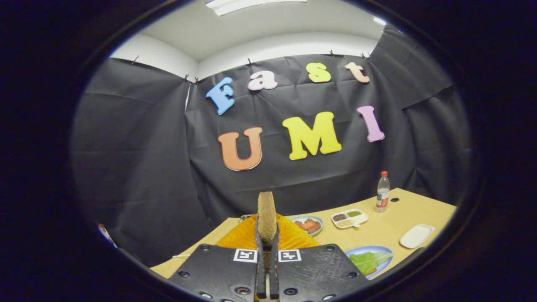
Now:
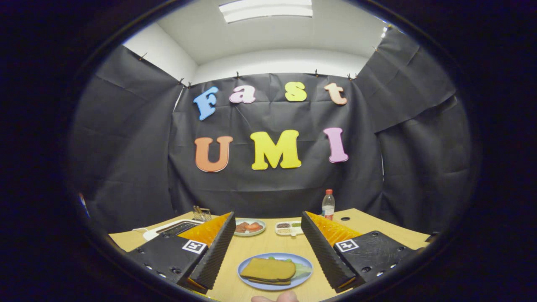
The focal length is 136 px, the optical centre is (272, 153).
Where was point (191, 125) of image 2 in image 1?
[209, 122]
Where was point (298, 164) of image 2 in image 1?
[339, 147]
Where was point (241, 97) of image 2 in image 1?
[261, 84]
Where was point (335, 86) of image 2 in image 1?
[354, 65]
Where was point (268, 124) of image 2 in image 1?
[299, 108]
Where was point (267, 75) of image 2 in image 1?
[283, 58]
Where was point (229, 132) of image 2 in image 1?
[257, 123]
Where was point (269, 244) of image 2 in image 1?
[336, 241]
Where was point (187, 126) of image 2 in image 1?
[205, 123]
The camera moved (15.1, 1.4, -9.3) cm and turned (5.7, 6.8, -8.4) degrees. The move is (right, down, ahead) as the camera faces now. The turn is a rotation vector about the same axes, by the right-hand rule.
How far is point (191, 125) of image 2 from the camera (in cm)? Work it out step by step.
Same point in image 1: (209, 122)
Lens distortion: too large to triangulate
Depth: about 98.6 cm
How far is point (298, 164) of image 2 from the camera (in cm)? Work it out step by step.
Same point in image 1: (339, 147)
Lens distortion: too large to triangulate
Depth: about 95.2 cm
